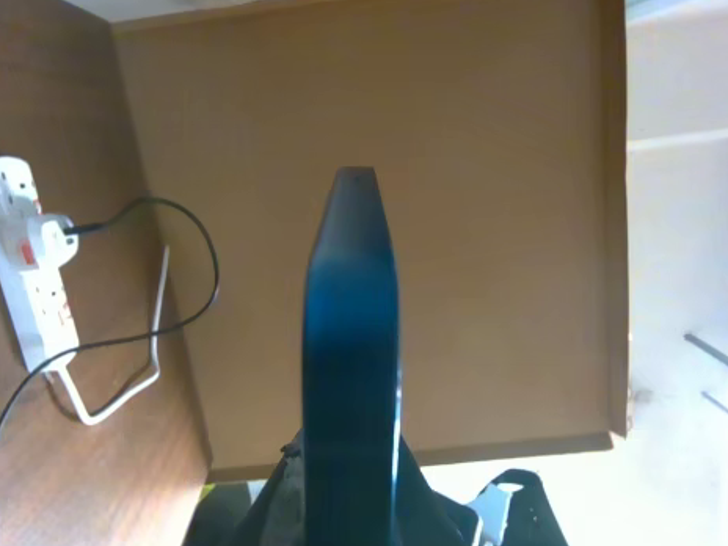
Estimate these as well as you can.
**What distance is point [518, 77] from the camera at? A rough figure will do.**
around 32 inches

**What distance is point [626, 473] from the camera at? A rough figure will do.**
around 107 inches

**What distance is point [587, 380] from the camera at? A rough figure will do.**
around 37 inches

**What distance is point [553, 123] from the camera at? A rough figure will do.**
around 33 inches

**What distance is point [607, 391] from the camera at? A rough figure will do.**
around 37 inches

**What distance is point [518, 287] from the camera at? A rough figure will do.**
around 35 inches

